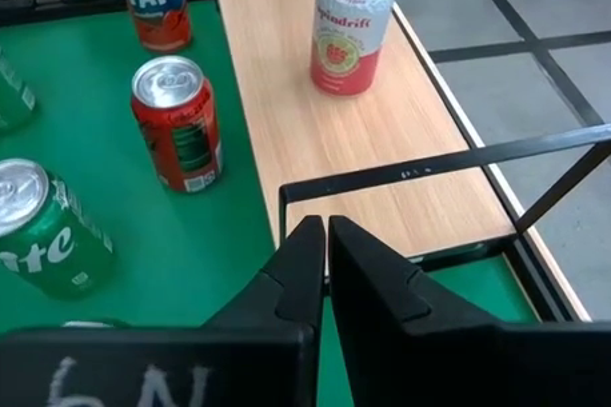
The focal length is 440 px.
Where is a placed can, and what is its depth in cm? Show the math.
Location: (30, 227)
Opposite edges: (12, 271), (66, 189)
Apparent size = sqrt((66 - 12)^2 + (271 - 189)^2) = 98 px
Physical size: about 6.5 cm
Depth = focal length * physical size / apparent size = 440 * 6.5 / 98 = 29.2 cm
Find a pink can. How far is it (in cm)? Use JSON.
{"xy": [355, 2], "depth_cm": 33.0}
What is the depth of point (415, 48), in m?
0.51
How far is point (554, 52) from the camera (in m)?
1.73
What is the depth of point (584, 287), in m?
1.19
